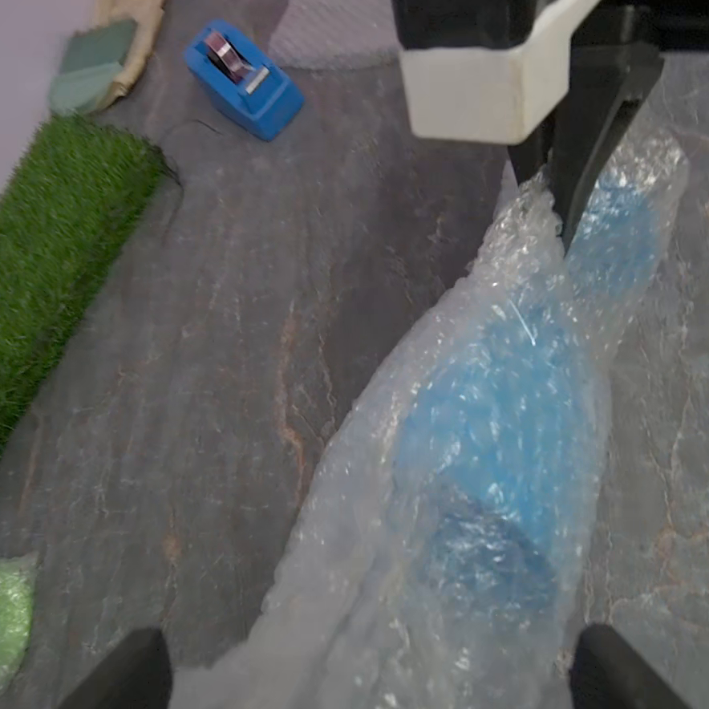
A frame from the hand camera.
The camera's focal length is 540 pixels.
> Given a 10 cm finger opening, is the blue tape dispenser at column 248, row 86 narrow enough? Answer yes or no.
yes
> Does the blue tape dispenser at column 248, row 86 have to shift right or left so it's in the horizontal middle of the photo?
right
